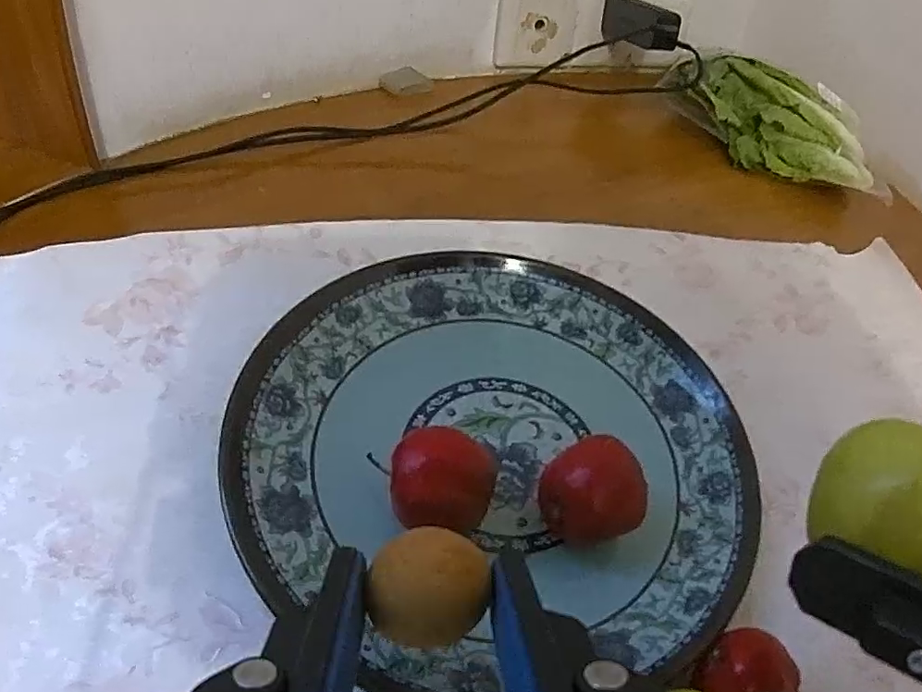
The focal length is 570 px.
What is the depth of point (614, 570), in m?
0.16
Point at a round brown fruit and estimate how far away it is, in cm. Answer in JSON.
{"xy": [427, 587], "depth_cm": 10.8}
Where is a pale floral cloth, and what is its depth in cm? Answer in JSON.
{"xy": [53, 558], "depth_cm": 15.1}
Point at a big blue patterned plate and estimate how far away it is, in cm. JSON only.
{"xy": [530, 358], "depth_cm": 21.2}
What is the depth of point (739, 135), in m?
0.38
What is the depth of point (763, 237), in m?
0.32
